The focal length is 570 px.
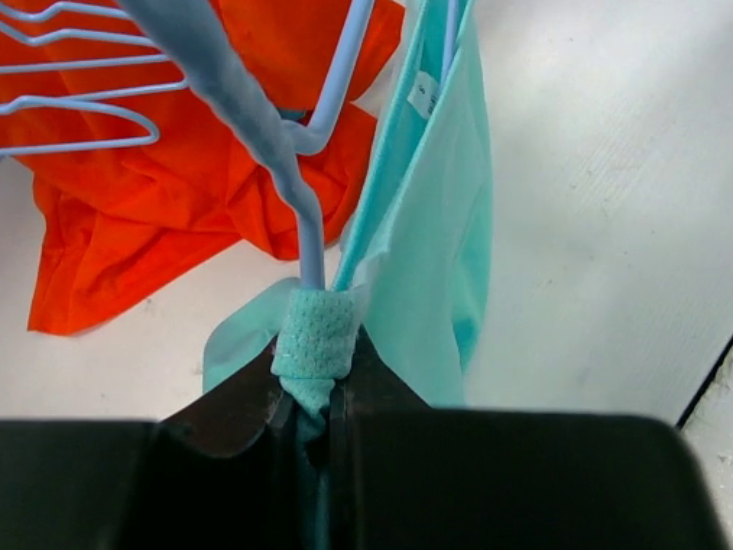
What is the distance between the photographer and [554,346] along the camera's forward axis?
0.433 meters

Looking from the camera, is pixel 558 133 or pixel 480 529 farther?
pixel 558 133

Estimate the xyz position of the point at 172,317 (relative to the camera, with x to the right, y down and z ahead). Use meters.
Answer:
(-0.182, 0.040, 0.524)

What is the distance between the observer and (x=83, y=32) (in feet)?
1.131

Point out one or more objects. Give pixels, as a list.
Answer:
- hanger (213, 57)

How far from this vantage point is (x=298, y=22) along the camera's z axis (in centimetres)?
34.2

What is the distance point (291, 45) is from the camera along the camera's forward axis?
35.5 cm

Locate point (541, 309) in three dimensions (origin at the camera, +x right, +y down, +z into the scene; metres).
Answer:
(0.135, 0.026, 0.443)

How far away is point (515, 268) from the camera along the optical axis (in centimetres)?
45.5

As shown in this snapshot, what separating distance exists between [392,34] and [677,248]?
264 millimetres

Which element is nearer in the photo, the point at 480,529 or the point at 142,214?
the point at 480,529

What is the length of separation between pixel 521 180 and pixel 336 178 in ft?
0.520

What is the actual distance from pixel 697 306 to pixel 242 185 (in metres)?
0.375

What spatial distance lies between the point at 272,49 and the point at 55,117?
0.243 m

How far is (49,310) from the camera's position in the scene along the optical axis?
0.550 m

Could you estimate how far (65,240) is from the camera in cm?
57.1

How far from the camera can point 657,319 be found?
42.0 centimetres

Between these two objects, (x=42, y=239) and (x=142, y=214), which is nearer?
(x=142, y=214)
